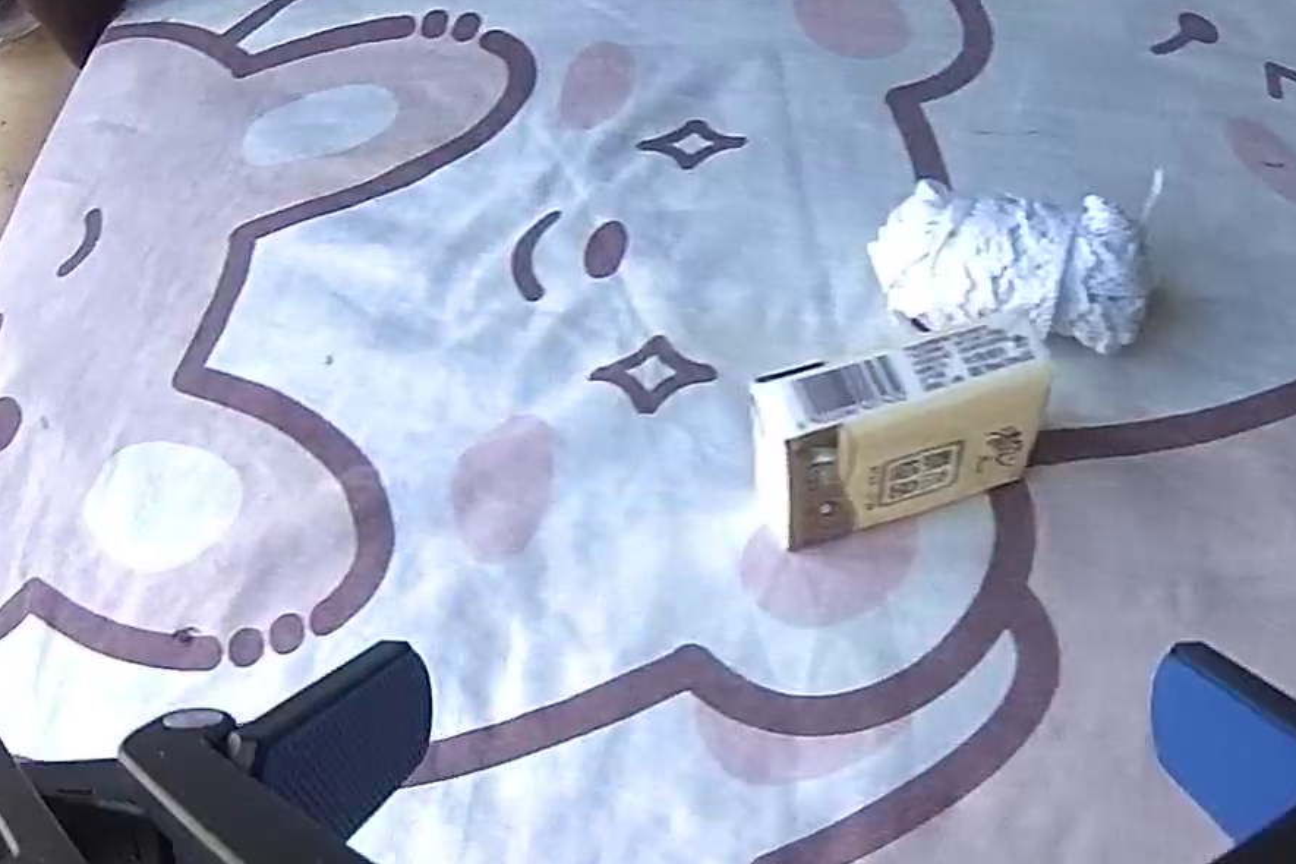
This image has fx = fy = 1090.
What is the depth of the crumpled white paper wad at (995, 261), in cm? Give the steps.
Real span ~ 8.5 cm
Edge pixels: (868, 246), (1149, 281)
Span in the image = sqrt((1149 - 868)**2 + (281 - 246)**2) = 283 px
Depth = focal length * real span / span in the image = 1090 * 8.5 / 283 = 32.7 cm
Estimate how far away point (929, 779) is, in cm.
26.6
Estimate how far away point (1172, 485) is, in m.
0.31
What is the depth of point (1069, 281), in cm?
30.7
